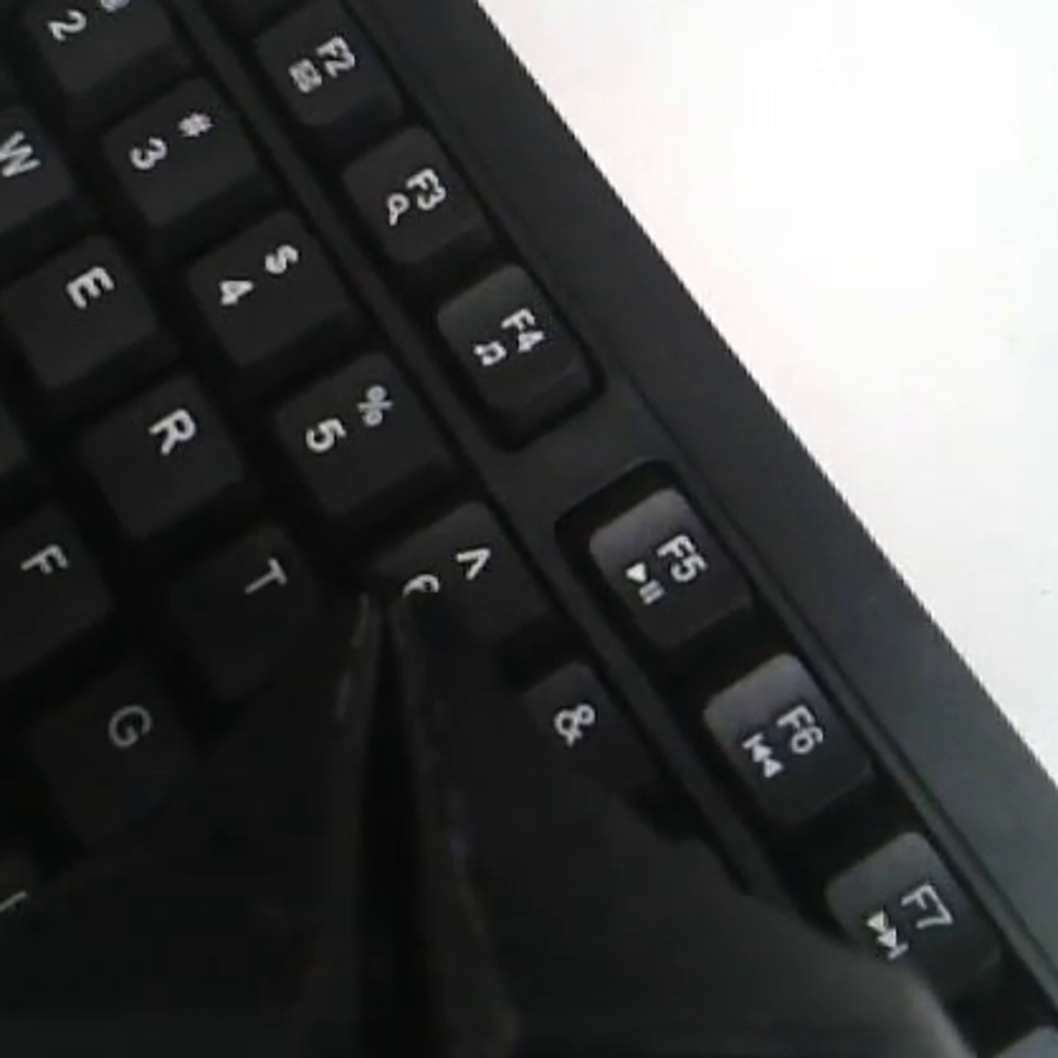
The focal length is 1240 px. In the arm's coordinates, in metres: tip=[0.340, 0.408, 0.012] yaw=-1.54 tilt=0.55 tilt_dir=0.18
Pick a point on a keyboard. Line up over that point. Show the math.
Keyboard: pixel (92, 267)
Where the gripper would land: (385, 746)
Offset right in the picture ≈ -0.033 m
Offset up in the picture ≈ 0.050 m
Picture right, in the arm's axes = (cos(yaw), sin(yaw)) = (cos(-1.54), sin(-1.54)) = (0.031, -1.000)
Picture up, in the arm's axes = (-sin(yaw), cos(yaw)) = (1.000, 0.031)
Move = offset right × picture right + offset up × picture up = -0.033 × (0.031, -1.000) + 0.050 × (1.000, 0.031) = (0.049, 0.035) m
Goal = tip + move = (0.340, 0.408) + (0.049, 0.035) = (0.389, 0.443) m
Length of the move = √(0.049² + 0.035²) = 0.060 m
Already lined up (within 0.02 m)? 0.060 ≥ 0.02, so no
